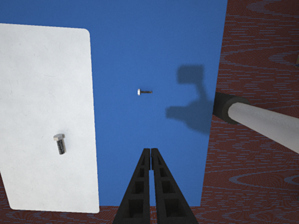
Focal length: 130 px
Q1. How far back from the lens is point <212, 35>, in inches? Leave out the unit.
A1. 14.2

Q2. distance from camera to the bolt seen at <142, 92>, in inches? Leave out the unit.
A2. 15.3

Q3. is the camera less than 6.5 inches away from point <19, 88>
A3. no

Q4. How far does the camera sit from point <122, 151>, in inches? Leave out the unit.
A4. 17.9

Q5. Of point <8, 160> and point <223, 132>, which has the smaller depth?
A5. point <8, 160>

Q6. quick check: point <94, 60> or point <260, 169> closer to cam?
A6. point <94, 60>

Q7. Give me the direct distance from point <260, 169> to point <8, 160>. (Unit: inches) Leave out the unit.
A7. 87.8

